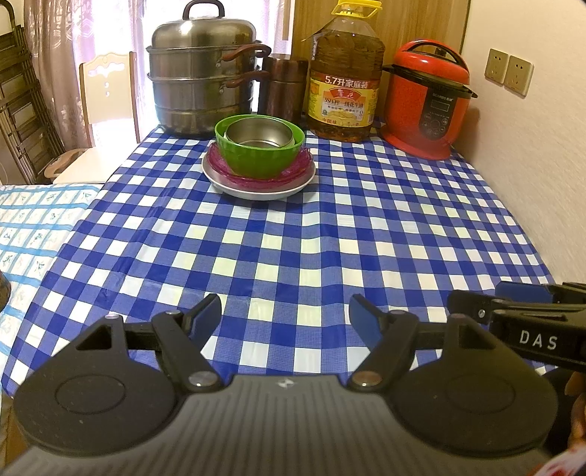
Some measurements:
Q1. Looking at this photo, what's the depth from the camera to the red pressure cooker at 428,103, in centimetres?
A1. 51.3

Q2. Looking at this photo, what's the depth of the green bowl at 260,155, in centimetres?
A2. 39.1

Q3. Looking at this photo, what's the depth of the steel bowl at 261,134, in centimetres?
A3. 47.7

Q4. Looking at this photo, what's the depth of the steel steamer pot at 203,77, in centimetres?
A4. 48.7

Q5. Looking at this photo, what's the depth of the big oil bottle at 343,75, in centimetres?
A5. 51.5

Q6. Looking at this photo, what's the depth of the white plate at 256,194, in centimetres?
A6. 41.0

